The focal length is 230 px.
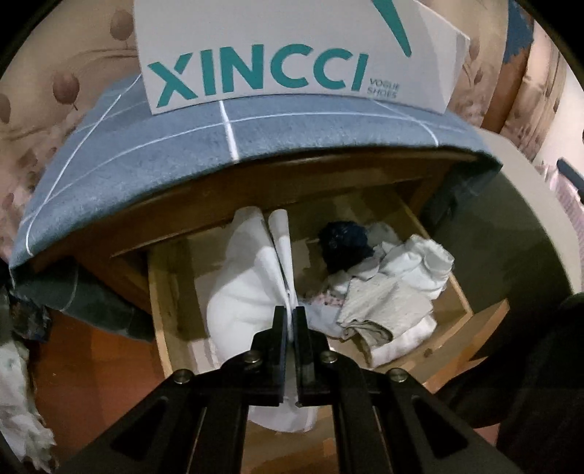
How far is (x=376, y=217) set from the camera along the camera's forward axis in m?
0.355

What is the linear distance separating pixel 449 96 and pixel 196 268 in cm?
39.2

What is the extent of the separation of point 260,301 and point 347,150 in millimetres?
100

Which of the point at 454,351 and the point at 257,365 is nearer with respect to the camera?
the point at 257,365

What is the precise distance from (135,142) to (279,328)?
0.126 m

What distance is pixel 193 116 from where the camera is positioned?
0.360 feet

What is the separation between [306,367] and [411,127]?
148 millimetres

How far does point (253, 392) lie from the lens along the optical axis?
61mm

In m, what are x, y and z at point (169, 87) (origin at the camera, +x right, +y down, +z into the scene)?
(-0.083, -0.115, 0.109)

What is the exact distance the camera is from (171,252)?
0.988 feet

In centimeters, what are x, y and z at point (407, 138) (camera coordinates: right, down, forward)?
(7.0, -6.6, 10.5)

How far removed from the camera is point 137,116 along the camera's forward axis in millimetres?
122

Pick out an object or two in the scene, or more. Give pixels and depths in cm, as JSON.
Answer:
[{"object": "wooden drawer", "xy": [453, 288], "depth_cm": 24.1}]

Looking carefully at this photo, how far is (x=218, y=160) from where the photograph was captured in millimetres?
81

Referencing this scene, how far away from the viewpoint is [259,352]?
0.079 m

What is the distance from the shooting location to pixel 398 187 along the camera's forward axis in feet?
1.021

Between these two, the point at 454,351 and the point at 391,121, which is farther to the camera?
the point at 454,351

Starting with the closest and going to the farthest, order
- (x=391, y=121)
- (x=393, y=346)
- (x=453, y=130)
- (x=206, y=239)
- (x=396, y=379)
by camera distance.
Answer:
(x=396, y=379), (x=391, y=121), (x=453, y=130), (x=393, y=346), (x=206, y=239)
